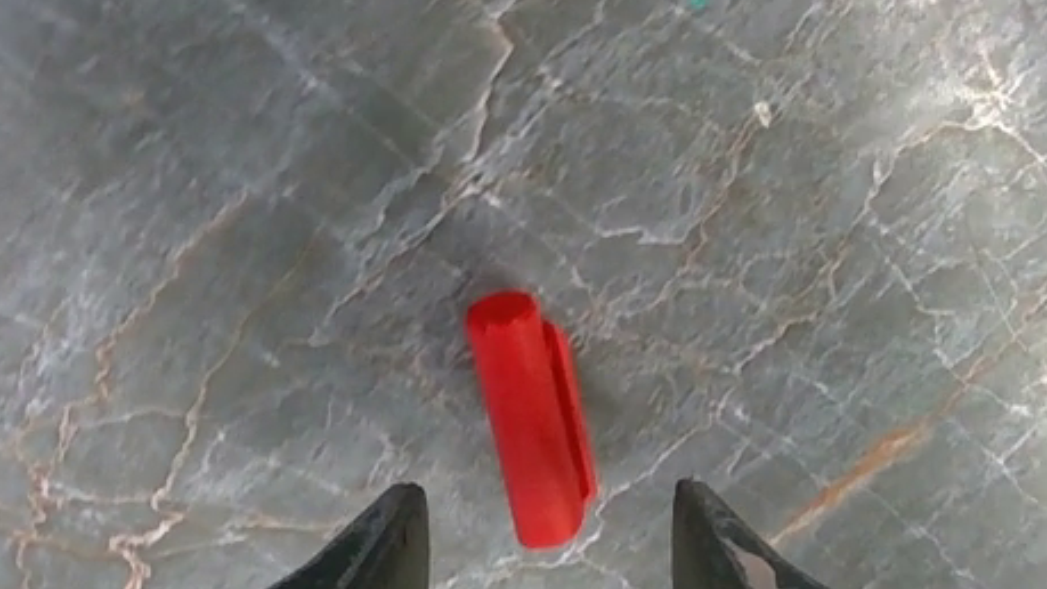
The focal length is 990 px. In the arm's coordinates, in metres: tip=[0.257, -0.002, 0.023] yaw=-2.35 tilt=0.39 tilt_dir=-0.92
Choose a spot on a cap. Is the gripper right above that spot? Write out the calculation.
Cap: at (532, 416)
Where the gripper would land: (545, 479)
Error right in the picture ≈ -0.002 m
Error up in the picture ≈ 0.011 m
Picture right, in the arm's axes = (cos(yaw), sin(yaw)) = (cos(-2.35), sin(-2.35)) = (-0.703, -0.711)
Picture up, in the arm's axes = (-sin(yaw), cos(yaw)) = (0.711, -0.703)
Move = error right × picture right + error up × picture up = -0.002 × (-0.703, -0.711) + 0.011 × (0.711, -0.703) = (0.009, -0.006) m
Target = tip + move = (0.257, -0.002) + (0.009, -0.006) = (0.266, -0.008) m
Length of the move = √(0.009² + (-0.006)²) = 0.011 m
Lined up (within 0.02 m)? 0.011 < 0.02, so yes
